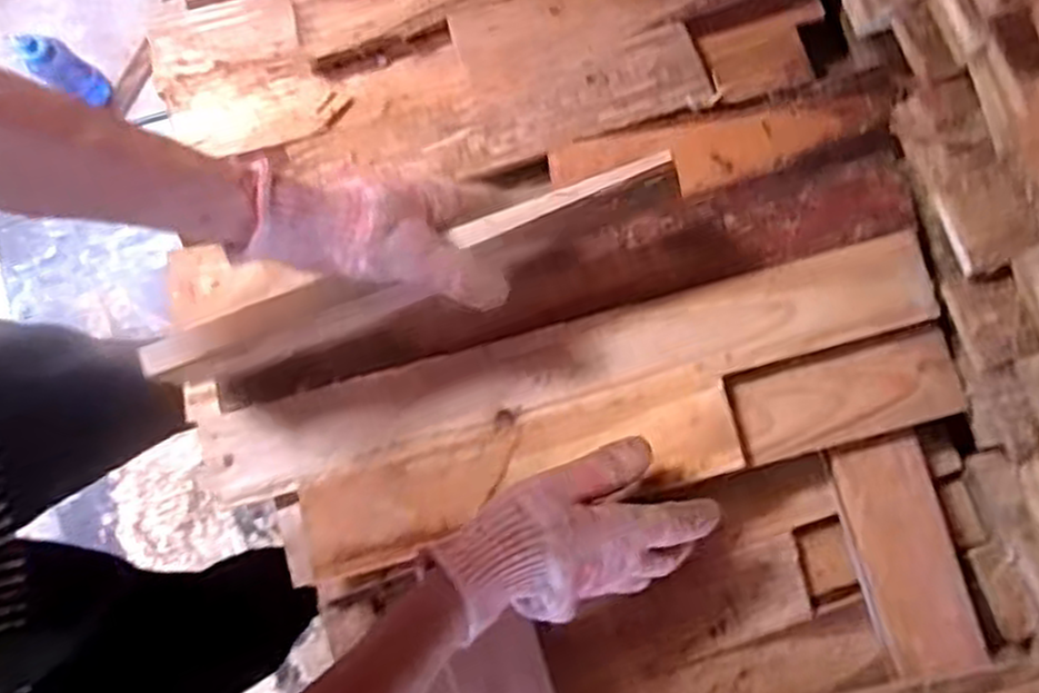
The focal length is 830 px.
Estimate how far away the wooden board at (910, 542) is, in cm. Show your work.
Edges: (869, 444), (947, 679)
Actual size: about 17.3 cm
Apparent size = sqrt((947 - 869)^2 + (679 - 444)^2) = 248 px
Distance = focal length * actual size / apparent size = 830 * 17.3 / 248 = 57.9 cm
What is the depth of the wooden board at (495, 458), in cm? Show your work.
Edges: (294, 546), (730, 407)
Actual size: about 30.9 cm
Apparent size = sqrt((730 - 294)^2 + (546 - 407)^2) = 458 px
Distance = focal length * actual size / apparent size = 830 * 30.9 / 458 = 56.0 cm
